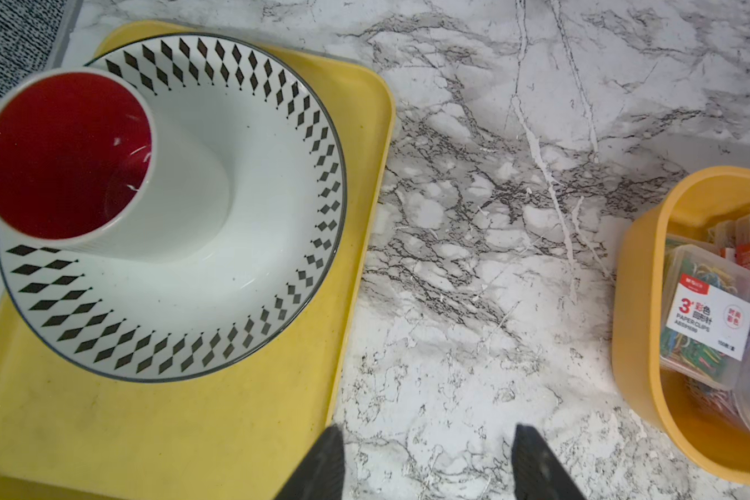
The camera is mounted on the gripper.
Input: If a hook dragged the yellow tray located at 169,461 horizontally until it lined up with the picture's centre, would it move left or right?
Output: right
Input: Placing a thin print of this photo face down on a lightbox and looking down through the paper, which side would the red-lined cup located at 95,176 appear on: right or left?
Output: right
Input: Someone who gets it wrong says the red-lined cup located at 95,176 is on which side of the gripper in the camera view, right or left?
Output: right
